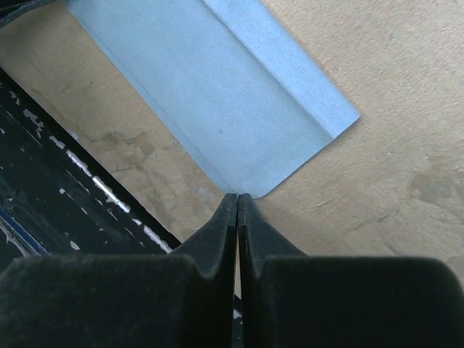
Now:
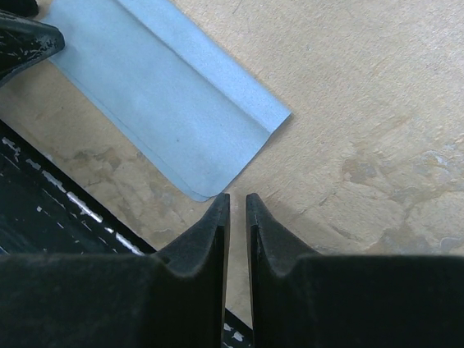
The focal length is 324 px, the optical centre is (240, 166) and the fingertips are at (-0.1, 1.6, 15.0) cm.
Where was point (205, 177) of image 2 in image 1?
[247, 176]
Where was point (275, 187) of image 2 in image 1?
[329, 196]
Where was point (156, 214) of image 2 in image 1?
[189, 210]
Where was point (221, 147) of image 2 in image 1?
[270, 145]
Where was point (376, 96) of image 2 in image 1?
out of view
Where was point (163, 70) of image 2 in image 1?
[210, 49]
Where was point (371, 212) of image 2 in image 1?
[437, 236]
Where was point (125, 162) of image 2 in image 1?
[158, 149]
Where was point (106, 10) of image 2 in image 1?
out of view
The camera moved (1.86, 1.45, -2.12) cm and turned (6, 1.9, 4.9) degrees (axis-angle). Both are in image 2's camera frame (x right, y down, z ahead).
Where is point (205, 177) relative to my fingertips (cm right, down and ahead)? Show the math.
Same point in image 1: (247, 176)
Lens distortion: small
Without the rotation = (247, 176) rotated by (-6, -1.9, -4.9) degrees = (239, 210)
Disparity in x = 239 - 205 = 34 px
Pixels from centre = 239 - 240 = -1 px
Depth = (focal length · move right - pixels from centre · move ahead) / disparity = (324 · 1.86 - (-1) · (-2.12)) / 34 = (602.64 - 2.12) / 34 = 600.52 / 34 = 17.7 cm
Right of the camera = (x - centre x) · depth / focal length = (205 - 240) · 17.7 / 324 = -1.9 cm
Down from the camera = (y - centre y) · depth / focal length = (177 - 166) · 17.7 / 324 = 0.6 cm
Offset = (right, down, depth) - fingertips = (-1.9, 0.6, 17.7) - (-0.1, 1.6, 15.0) = (-1.8, -1.0, 2.7) cm
Between the fingers? no
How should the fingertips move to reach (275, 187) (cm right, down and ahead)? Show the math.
Same point in image 1: (329, 196)
Lens distortion: small
Without the rotation = (329, 196) rotated by (-6, -1.9, -4.9) degrees = (322, 223)
Disparity in x = 322 - 275 = 47 px
Pixels from centre = 322 - 240 = 82 px
Depth = (focal length · move right - pixels from centre · move ahead) / disparity = (324 · 1.86 - 82 · (-2.12)) / 47 = (602.64 - (-173.84)) / 47 = 776.48 / 47 = 16.5 cm
Right of the camera = (x - centre x) · depth / focal length = (275 - 240) · 16.5 / 324 = 1.8 cm
Down from the camera = (y - centre y) · depth / focal length = (187 - 166) · 16.5 / 324 = 1.1 cm
Offset = (right, down, depth) - fingertips = (1.8, 1.1, 16.5) - (-0.1, 1.6, 15.0) = (1.9, -0.5, 1.5) cm
Between the fingers? maybe
